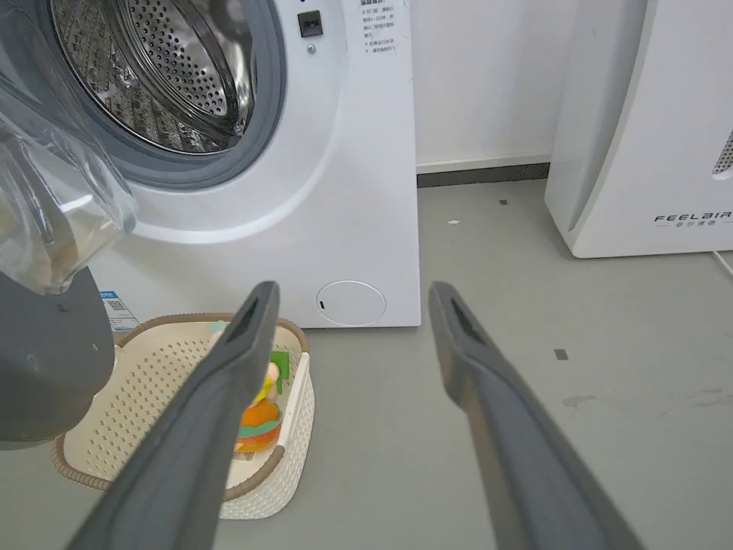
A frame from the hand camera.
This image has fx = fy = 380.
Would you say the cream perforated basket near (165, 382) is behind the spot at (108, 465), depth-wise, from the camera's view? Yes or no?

Yes

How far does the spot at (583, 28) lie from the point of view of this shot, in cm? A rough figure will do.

59 cm

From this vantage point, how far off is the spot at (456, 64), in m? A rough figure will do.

0.82 m

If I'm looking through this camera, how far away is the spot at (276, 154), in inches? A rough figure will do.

18 in

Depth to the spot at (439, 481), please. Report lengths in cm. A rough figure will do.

49 cm

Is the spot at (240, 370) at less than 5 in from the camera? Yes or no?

Yes

